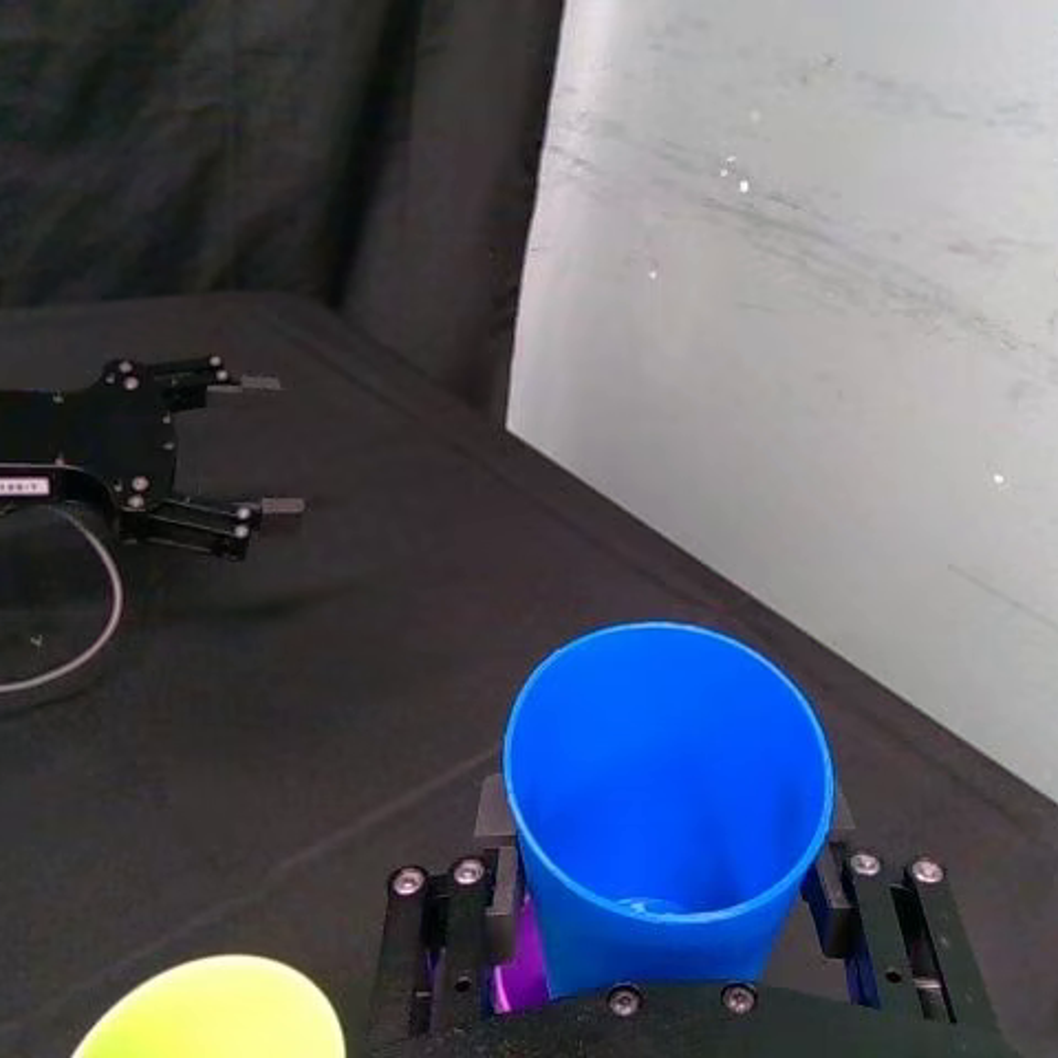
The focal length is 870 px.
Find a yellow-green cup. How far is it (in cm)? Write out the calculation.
Position in the image: (221, 1003)
Opposite edges: (115, 1006), (331, 1006)
Size in pixels = 331 - 115 = 216 px
True size ≈ 5.1 cm
Depth = focal length · true size / size in pixels = 870 · 5.1 / 216 = 20.5 cm
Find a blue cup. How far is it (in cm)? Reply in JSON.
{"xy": [666, 759], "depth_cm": 18.7}
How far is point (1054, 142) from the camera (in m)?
0.597
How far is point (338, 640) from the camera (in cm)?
45.4
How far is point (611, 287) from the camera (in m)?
0.936
